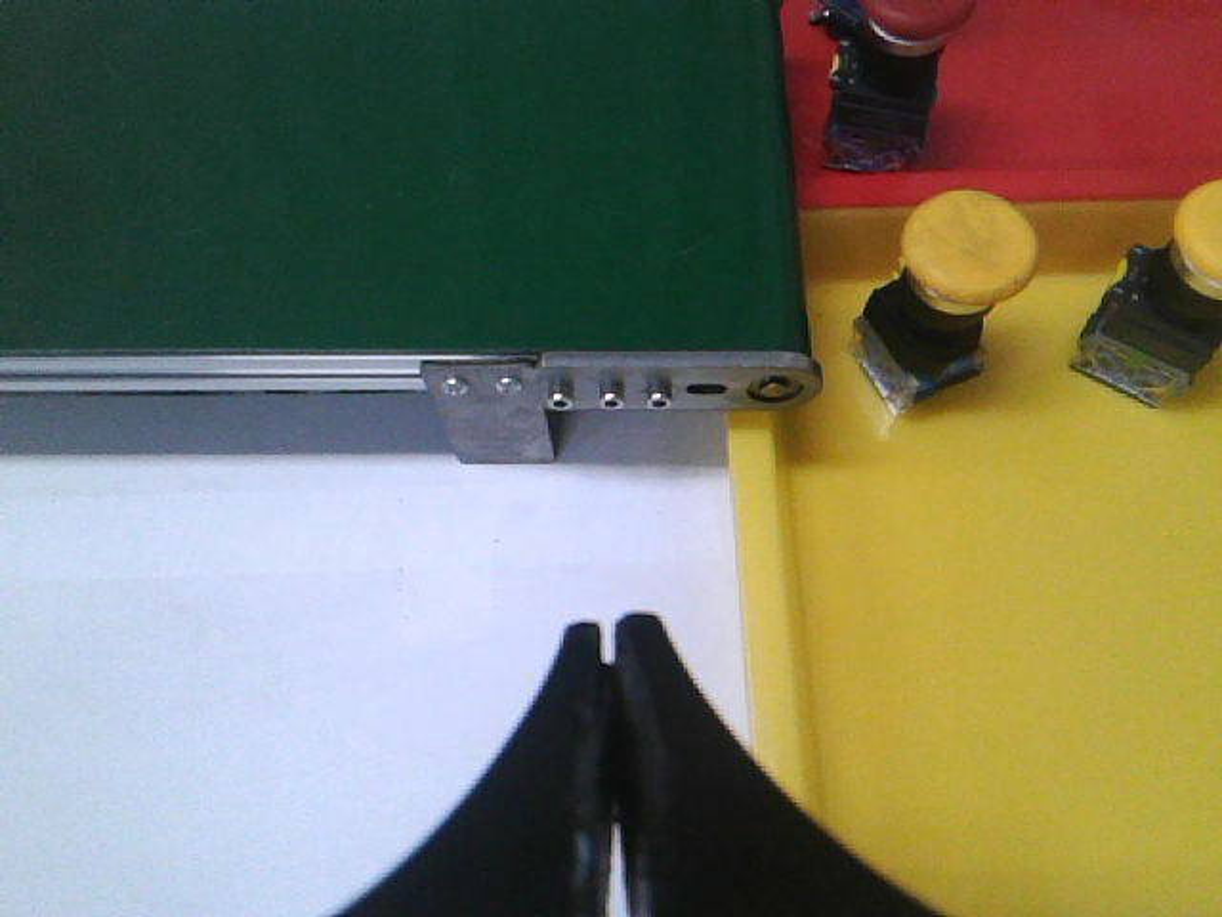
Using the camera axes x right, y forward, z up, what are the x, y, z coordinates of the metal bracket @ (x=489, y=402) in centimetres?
(-3.9, 28.5, 1.1)
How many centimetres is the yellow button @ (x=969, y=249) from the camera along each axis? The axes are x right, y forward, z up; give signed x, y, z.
(9.9, 26.5, 5.3)
